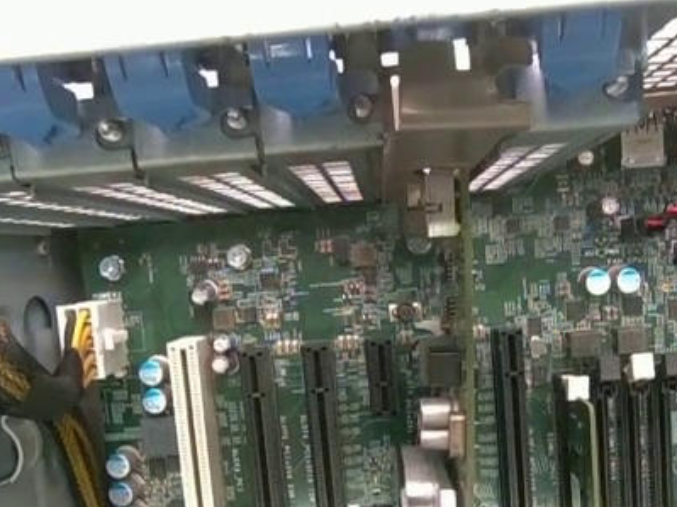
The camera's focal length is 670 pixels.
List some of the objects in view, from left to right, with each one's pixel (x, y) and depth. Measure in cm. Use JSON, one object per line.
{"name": "blue plastic clip", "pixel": [165, 90], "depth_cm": 9.5}
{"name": "blue plastic clip", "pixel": [297, 77], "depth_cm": 9.4}
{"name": "blue plastic clip", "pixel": [577, 51], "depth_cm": 9.5}

